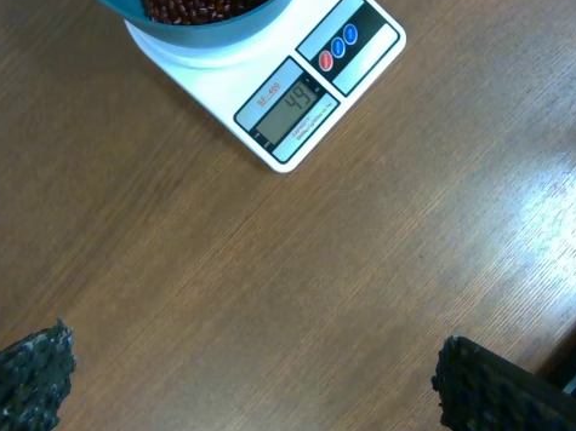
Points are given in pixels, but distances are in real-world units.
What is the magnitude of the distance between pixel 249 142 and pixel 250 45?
0.072m

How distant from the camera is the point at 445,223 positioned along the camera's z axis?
0.327m

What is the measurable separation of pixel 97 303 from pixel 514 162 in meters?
0.361

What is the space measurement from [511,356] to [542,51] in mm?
251

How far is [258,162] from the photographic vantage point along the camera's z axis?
0.326 m

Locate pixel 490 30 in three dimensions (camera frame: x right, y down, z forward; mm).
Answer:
(168, -154, 337)

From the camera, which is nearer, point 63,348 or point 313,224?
point 63,348

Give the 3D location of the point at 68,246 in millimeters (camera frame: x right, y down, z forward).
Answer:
(-184, 26, 317)

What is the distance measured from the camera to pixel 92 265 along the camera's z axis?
31.7 centimetres

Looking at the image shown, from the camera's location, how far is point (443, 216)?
0.327 metres

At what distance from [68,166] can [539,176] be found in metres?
0.390

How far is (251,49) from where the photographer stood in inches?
11.72

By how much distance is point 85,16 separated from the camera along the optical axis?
1.083 ft

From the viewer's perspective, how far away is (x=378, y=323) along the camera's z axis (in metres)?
0.321

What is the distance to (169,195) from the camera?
12.67 inches

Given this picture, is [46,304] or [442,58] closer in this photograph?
[46,304]

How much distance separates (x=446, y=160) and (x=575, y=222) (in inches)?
4.46

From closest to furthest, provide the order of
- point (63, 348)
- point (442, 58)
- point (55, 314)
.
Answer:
1. point (63, 348)
2. point (55, 314)
3. point (442, 58)

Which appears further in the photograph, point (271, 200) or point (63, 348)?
point (271, 200)

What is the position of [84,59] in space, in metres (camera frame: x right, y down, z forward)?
(-0.176, -0.135, 0.328)

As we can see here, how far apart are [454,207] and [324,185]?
106 mm

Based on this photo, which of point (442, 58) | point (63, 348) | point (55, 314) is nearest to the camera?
point (63, 348)

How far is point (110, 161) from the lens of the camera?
0.322 metres
